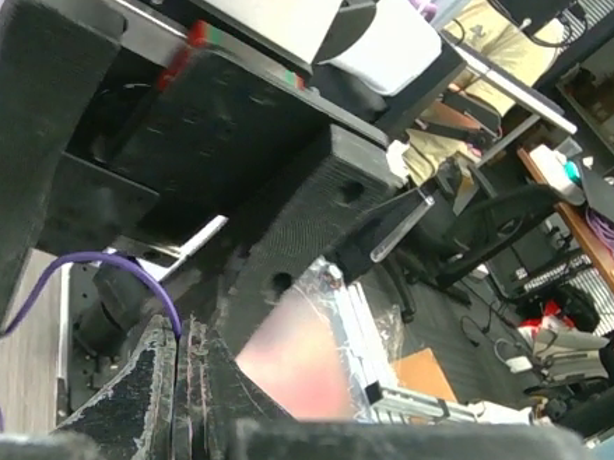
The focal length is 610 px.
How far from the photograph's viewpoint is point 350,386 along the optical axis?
94.3 cm

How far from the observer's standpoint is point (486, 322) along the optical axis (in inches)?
145.96

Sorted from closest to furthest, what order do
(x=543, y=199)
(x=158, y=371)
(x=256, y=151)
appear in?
1. (x=158, y=371)
2. (x=256, y=151)
3. (x=543, y=199)

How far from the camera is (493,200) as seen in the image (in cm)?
287.2

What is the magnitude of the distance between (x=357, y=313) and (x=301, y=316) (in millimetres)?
155

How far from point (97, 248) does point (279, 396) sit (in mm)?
660

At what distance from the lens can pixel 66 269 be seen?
68.9cm

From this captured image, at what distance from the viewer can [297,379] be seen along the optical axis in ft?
2.823

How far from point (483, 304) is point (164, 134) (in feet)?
12.673

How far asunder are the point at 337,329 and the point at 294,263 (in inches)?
34.19

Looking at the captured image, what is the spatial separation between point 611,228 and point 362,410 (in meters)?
2.497

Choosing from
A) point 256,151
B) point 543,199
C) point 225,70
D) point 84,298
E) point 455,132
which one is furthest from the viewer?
point 543,199

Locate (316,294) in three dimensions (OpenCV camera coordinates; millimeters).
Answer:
(13, 109, 1038)

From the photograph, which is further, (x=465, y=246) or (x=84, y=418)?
(x=465, y=246)

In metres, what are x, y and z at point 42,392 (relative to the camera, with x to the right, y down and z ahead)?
(-0.264, 0.163, 0.565)

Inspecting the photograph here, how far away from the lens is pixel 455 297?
11.874ft

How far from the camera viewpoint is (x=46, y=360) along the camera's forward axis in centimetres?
59.1

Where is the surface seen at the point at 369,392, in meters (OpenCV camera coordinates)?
(0.092, 0.248, 0.948)

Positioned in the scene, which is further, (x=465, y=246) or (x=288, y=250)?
(x=465, y=246)

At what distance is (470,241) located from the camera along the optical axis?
9.866ft

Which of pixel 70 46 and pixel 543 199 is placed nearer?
pixel 70 46

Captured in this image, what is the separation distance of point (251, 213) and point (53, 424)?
0.490 metres

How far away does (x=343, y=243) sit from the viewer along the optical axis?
1131 millimetres
